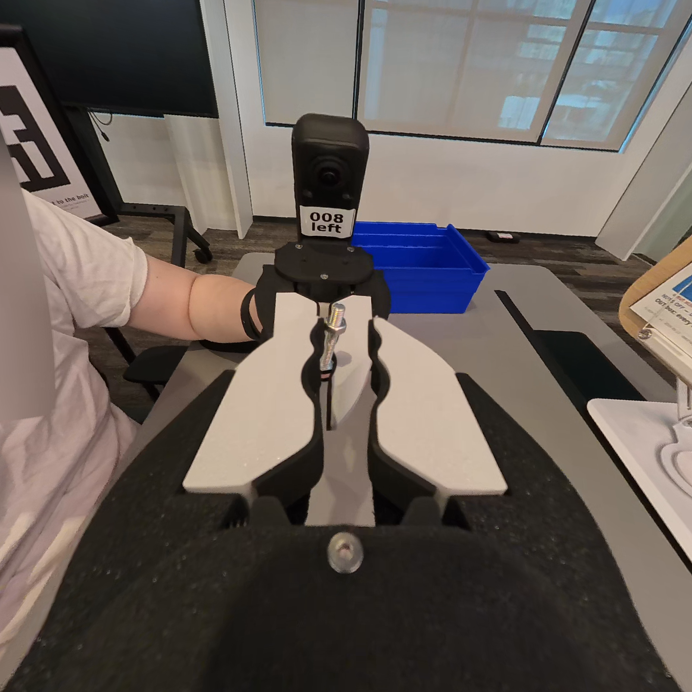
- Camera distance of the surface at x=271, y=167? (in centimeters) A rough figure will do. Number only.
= 255
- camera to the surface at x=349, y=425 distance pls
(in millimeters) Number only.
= 386
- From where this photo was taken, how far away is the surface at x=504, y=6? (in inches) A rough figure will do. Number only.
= 79
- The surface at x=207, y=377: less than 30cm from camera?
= No.
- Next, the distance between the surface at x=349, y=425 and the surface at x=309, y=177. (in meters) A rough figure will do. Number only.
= 0.29
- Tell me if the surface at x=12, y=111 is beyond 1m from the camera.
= No.
